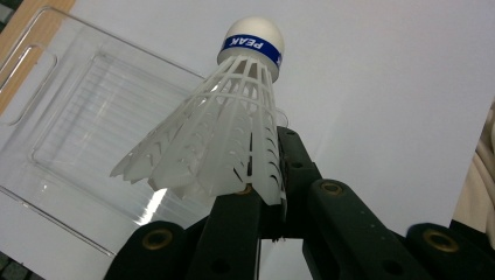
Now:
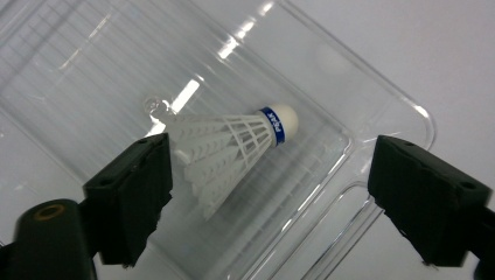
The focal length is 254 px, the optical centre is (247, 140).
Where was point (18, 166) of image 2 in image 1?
[69, 208]
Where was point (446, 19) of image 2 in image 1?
[319, 48]
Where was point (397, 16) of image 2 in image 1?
[289, 54]
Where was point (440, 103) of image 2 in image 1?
[330, 100]
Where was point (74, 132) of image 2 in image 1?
[101, 177]
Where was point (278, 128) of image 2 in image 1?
moved
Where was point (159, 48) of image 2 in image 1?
[145, 111]
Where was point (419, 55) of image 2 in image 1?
[309, 74]
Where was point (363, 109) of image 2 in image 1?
[282, 116]
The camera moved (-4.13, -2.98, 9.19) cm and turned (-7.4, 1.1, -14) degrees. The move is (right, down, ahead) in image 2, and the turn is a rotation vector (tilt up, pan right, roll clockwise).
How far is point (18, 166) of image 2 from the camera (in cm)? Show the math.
Same point in image 1: (69, 208)
Lens distortion: small
Without the rotation = (69, 208) rotated by (7.4, -1.1, 14) degrees = (57, 130)
Parallax in x = 57 - 18 = 39 px
Pixels from centre = 57 - 247 = -190 px
Depth = (focal length * move right - pixels from centre * move ahead) / parallax = (254 * (-4.13) - (-190) * 9.19) / 39 = (-1049.02 - (-1746.1)) / 39 = 697.08 / 39 = 17.9 cm
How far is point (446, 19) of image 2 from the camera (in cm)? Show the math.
Same point in image 1: (319, 48)
Lens distortion: small
Without the rotation = (319, 48) rotated by (7.4, -1.1, 14) degrees = (343, 31)
Parallax in x = 343 - 446 = -103 px
Pixels from centre = 343 - 247 = 96 px
Depth = (focal length * move right - pixels from centre * move ahead) / parallax = (254 * (-4.13) - 96 * 9.19) / (-103) = (-1049.02 - 882.24) / (-103) = -1931.26 / (-103) = 18.8 cm
